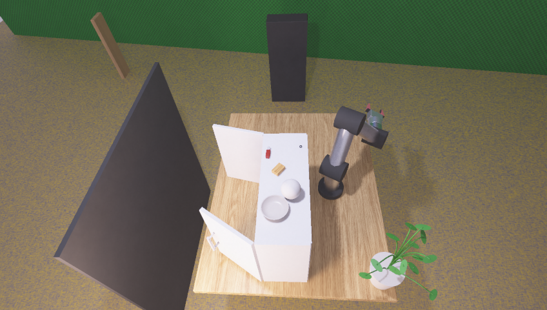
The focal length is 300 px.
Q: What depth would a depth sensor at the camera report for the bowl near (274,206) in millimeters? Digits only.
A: 982
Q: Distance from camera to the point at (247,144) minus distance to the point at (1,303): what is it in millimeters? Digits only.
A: -799
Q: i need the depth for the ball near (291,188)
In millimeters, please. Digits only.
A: 954
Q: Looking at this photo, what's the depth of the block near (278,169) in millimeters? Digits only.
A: 1061
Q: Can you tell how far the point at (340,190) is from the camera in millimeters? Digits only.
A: 1394
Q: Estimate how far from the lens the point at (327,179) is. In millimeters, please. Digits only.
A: 1337
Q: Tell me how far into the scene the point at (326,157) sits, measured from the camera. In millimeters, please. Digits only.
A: 1290
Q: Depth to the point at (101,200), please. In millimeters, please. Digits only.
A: 1129
